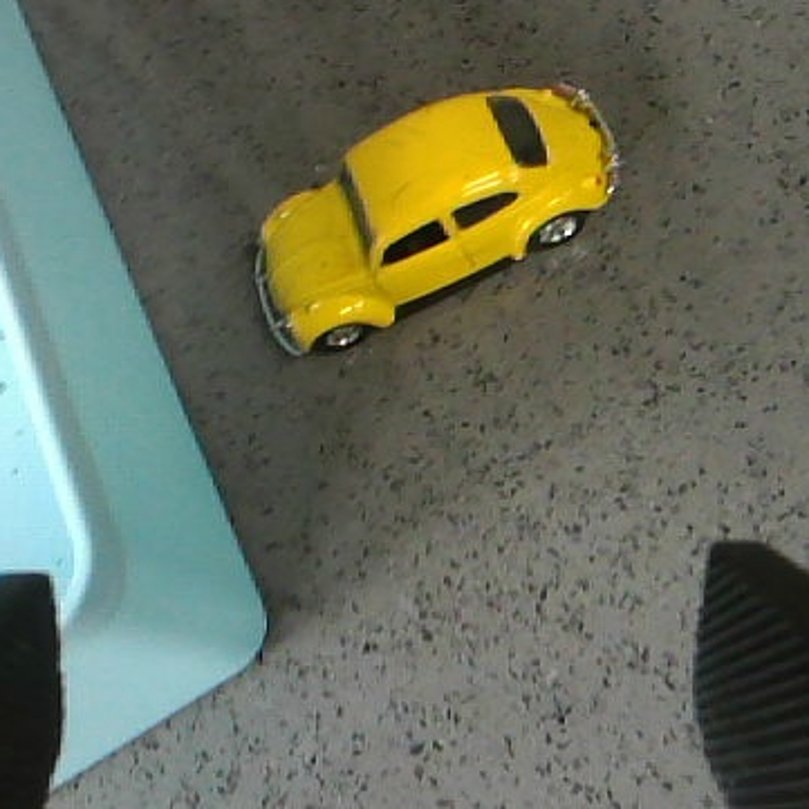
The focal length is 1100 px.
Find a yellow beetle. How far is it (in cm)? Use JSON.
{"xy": [476, 182], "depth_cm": 29.2}
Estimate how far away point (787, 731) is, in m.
0.09
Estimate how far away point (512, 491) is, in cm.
29.5
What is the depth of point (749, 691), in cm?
9.6
